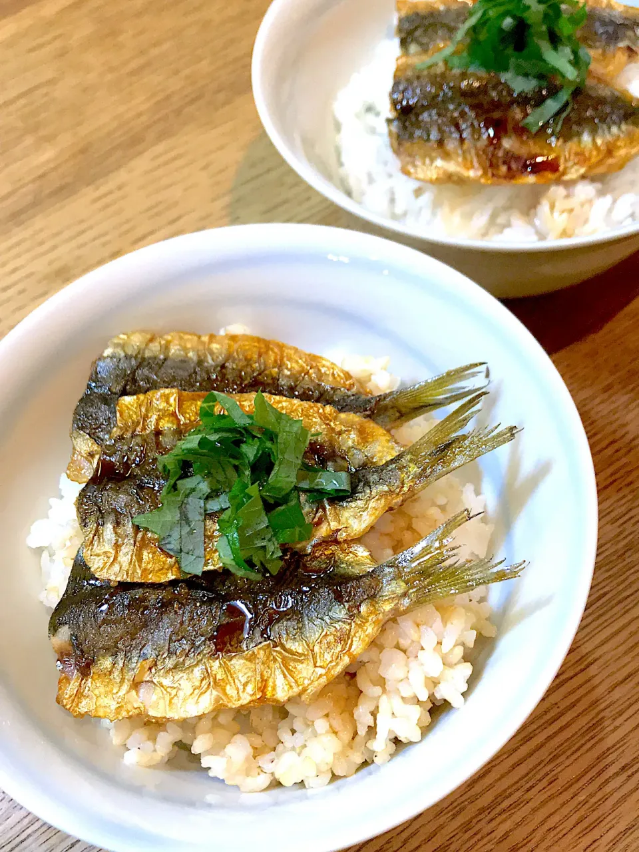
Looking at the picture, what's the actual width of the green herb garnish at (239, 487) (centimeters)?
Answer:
Just about 4.6 cm.
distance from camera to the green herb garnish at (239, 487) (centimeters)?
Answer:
That's 22.9 cm.
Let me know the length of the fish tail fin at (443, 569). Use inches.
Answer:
It's about 1.3 in long.
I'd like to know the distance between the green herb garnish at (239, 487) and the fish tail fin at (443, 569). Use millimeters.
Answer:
Somewhere around 53 mm.
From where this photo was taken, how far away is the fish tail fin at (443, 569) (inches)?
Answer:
That's 8.7 in.
